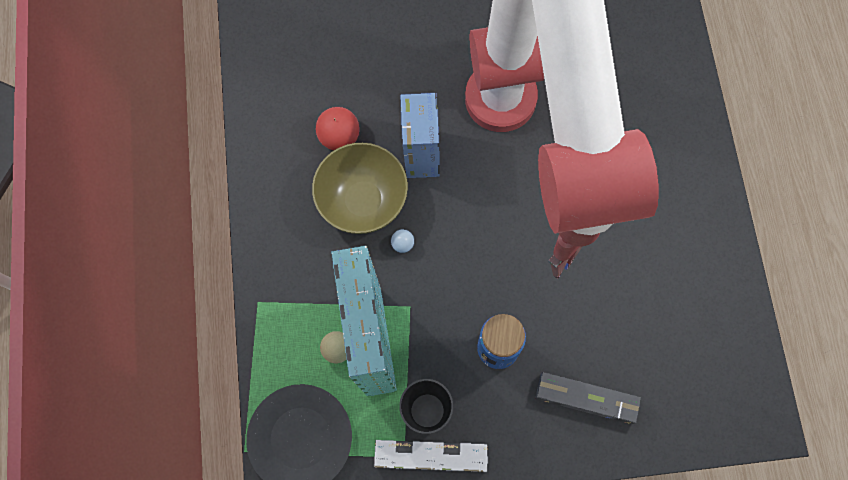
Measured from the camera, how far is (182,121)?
7.748 feet

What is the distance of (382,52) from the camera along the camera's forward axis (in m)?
1.69

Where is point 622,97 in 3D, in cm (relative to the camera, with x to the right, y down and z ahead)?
(39.1, -28.1, 164.5)

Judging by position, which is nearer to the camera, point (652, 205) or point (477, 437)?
point (652, 205)

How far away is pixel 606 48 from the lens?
95.5 centimetres

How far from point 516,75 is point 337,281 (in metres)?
0.49

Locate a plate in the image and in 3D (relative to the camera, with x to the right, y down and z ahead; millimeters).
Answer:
(299, 435), at (-220, 345, 1474)

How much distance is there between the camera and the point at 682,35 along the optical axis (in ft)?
5.51

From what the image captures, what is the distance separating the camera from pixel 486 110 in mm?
1607

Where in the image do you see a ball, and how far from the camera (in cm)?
[333, 347], 146.3 cm

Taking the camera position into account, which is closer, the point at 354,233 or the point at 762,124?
the point at 354,233

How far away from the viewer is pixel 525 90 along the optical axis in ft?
5.30

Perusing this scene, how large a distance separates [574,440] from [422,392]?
0.28 m

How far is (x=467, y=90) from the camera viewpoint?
1620 millimetres

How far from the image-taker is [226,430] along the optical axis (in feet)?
7.13

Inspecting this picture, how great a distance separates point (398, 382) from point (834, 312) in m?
1.35

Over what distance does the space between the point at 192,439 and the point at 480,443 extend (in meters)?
0.93

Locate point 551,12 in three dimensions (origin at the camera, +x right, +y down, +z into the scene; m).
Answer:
(0.145, -0.258, 0.948)

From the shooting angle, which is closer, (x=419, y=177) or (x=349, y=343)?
(x=349, y=343)
